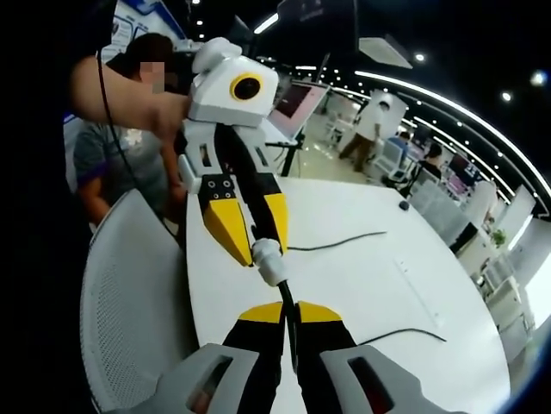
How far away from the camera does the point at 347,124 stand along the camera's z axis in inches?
151.30

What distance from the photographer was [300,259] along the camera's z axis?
1.374 ft

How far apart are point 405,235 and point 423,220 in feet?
1.286

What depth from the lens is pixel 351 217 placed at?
62.4 cm

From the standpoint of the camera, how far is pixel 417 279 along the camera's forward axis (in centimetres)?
46.4

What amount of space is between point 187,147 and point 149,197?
66.0cm

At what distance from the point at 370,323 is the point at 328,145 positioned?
4505 millimetres

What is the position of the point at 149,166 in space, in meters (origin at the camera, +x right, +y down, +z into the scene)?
(-0.511, -0.184, 0.536)

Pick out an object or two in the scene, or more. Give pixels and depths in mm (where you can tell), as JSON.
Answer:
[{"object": "cable", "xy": [286, 305]}, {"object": "gland", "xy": [265, 260], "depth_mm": 115}, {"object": "mesh chair", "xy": [130, 320]}]

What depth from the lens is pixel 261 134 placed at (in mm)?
175

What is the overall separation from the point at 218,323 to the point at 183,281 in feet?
0.378

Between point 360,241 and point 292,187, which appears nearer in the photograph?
point 360,241

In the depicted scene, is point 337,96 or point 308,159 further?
point 337,96

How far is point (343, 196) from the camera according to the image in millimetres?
736

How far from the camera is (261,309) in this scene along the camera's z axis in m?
0.089

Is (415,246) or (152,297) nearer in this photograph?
(152,297)

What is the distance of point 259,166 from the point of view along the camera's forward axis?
15.5 centimetres

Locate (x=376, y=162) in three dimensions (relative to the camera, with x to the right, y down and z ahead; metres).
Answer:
(1.664, -0.933, 2.878)
